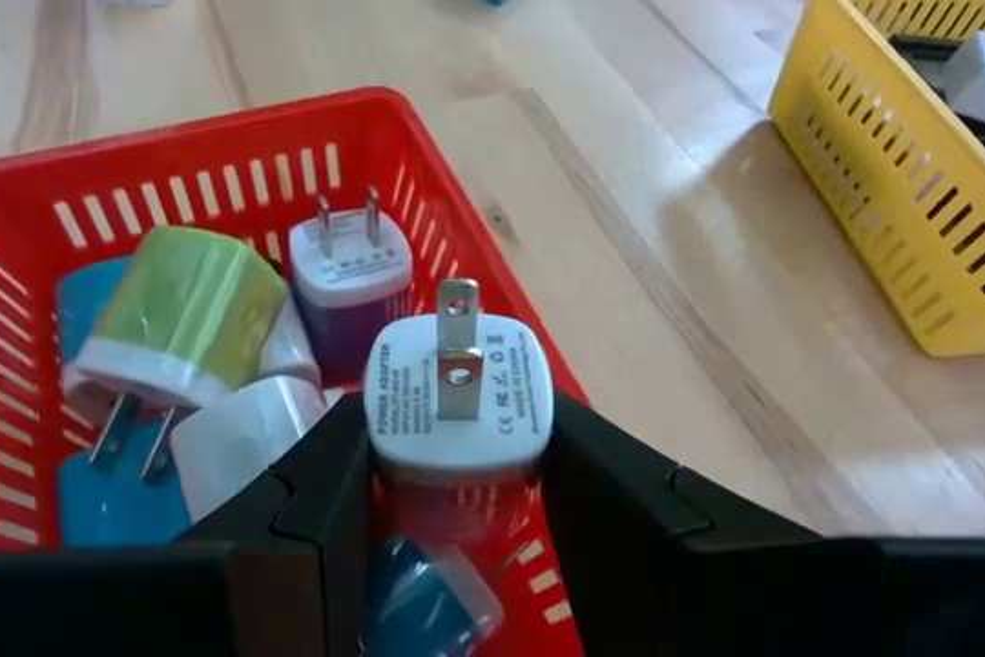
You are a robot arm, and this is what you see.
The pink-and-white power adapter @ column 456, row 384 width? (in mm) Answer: Around 29 millimetres across.
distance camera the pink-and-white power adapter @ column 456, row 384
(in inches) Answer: 3.6 inches or so.
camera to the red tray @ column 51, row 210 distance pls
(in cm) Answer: It's roughly 14.5 centimetres from the lens.
